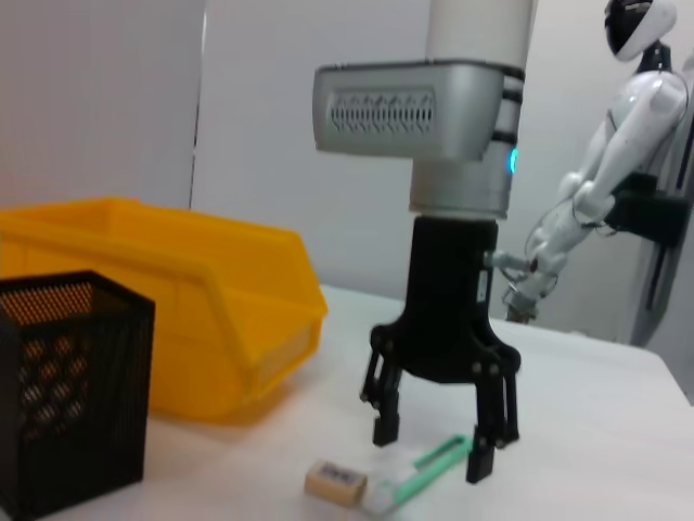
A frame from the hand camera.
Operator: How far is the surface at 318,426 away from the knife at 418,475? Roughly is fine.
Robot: 92 mm
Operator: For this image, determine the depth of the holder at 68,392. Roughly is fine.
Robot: 330 mm
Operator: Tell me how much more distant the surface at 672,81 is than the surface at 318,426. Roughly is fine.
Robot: 1244 mm
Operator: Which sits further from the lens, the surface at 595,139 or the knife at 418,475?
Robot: the surface at 595,139
